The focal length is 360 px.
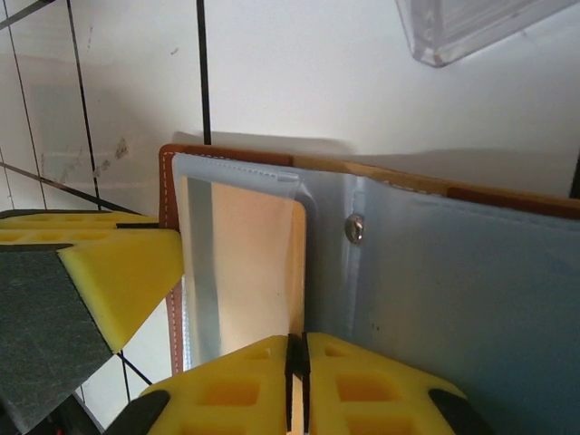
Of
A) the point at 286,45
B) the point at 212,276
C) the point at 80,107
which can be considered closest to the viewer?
the point at 286,45

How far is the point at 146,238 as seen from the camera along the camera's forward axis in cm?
11.7

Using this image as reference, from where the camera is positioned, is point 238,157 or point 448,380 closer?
point 448,380

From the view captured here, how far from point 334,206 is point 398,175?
1.7 centimetres

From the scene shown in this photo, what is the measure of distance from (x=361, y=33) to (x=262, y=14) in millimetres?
31

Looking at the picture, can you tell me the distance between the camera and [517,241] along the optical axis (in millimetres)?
60

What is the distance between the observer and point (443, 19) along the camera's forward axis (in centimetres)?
6.5

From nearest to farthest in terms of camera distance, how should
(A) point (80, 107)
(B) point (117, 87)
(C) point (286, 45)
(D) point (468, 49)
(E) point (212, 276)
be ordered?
(D) point (468, 49), (C) point (286, 45), (E) point (212, 276), (B) point (117, 87), (A) point (80, 107)

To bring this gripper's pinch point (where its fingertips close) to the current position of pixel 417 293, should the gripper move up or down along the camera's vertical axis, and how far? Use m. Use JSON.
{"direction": "up", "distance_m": 0.019}

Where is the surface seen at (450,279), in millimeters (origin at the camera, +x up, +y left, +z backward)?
(-11, -31, -69)

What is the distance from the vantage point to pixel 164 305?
168mm

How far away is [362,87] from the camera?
0.079 meters

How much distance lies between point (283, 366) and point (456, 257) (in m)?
0.040

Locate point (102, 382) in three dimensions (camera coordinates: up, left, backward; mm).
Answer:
(-120, 139, -263)

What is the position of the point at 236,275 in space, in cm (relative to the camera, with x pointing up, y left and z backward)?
(-1.7, 1.6, -11.2)

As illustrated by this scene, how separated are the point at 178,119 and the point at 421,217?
9.4 cm

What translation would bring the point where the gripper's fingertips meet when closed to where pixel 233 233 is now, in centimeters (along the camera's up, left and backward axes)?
(3.1, 1.9, -1.5)

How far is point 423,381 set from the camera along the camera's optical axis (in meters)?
0.066

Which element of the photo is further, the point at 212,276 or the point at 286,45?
the point at 212,276

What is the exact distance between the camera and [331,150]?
0.288 feet

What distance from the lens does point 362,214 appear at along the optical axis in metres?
0.081

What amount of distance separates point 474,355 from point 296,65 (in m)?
0.076

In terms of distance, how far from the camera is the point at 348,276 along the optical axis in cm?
8.7

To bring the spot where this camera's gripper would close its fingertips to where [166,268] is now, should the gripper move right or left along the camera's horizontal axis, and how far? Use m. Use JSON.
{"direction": "left", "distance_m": 0.045}

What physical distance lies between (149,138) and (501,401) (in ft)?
0.459

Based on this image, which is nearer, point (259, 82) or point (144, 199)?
point (259, 82)

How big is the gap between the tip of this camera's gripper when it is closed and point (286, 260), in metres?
0.024
